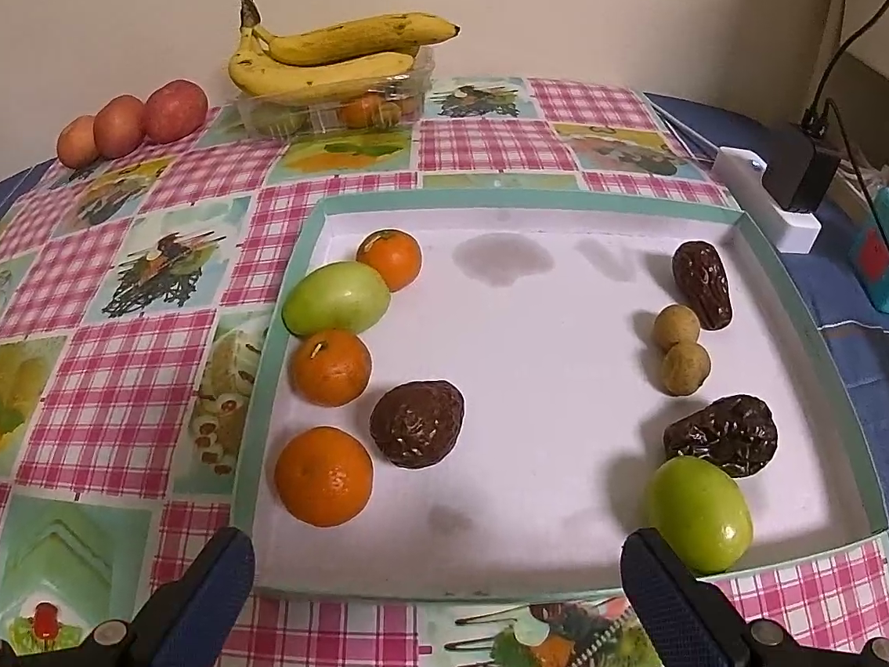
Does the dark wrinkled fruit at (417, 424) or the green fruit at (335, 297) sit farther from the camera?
The green fruit is farther.
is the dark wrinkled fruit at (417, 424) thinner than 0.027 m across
no
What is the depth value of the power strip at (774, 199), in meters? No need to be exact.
The camera is 0.29 m from the power strip at (774, 199).
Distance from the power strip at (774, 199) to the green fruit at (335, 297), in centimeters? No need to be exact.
35 cm
